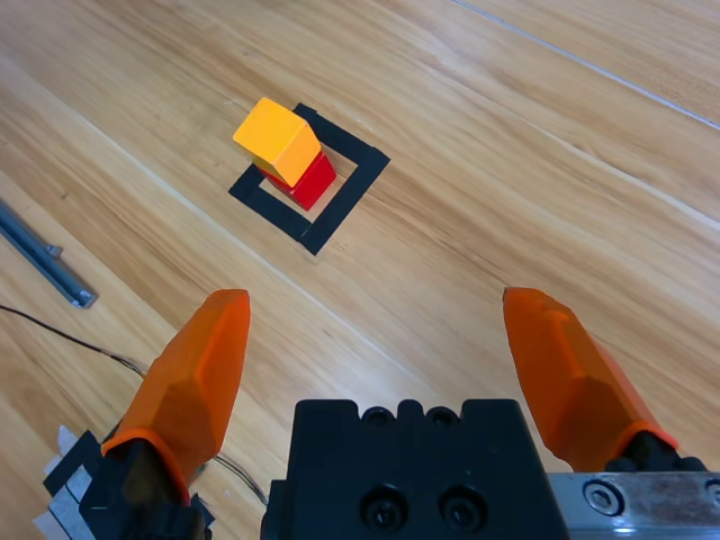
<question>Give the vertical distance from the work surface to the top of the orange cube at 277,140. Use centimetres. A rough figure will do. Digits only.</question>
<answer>8</answer>
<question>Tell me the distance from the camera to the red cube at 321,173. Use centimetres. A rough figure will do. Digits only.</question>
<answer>34</answer>
